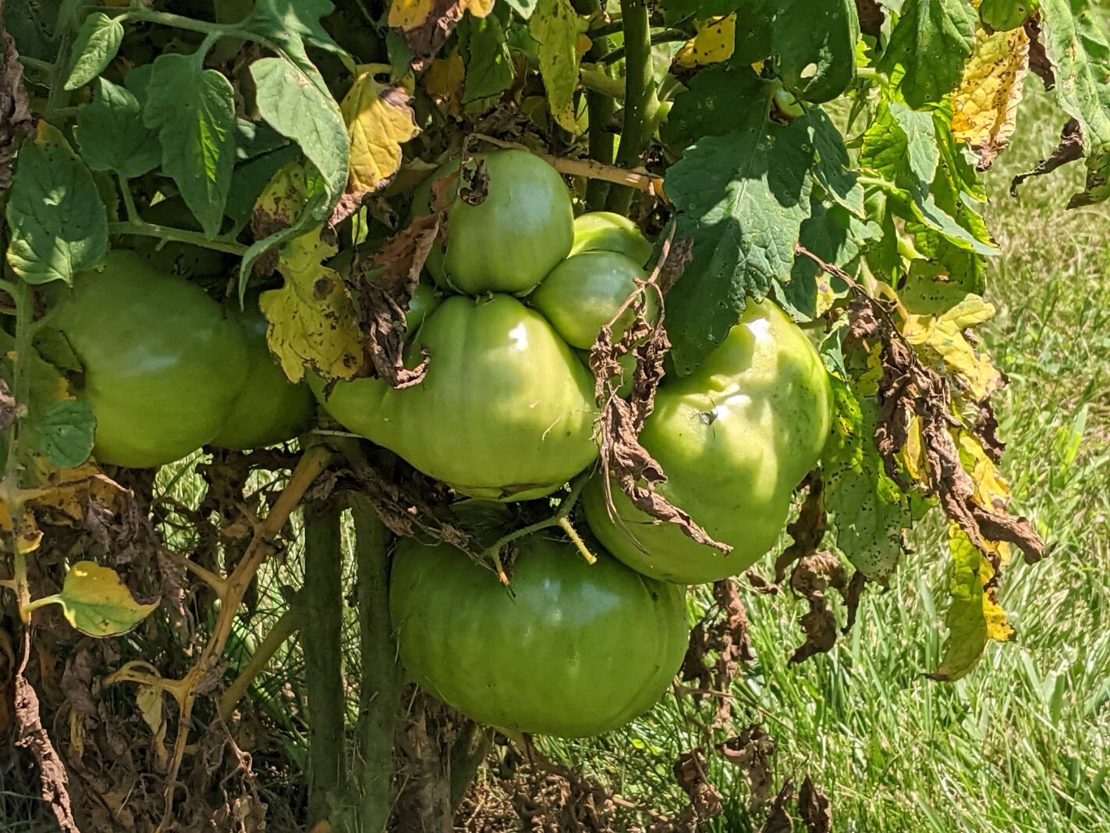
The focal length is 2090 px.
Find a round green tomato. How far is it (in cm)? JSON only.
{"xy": [537, 636], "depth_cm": 75.6}
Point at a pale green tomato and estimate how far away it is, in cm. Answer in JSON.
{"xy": [725, 452], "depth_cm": 72.0}
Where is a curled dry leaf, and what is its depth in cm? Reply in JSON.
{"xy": [640, 398], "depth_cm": 67.6}
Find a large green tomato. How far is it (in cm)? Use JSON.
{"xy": [480, 404], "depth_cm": 67.4}
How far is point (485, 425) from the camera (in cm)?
67.4
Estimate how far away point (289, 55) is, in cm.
61.5
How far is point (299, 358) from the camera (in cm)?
66.8
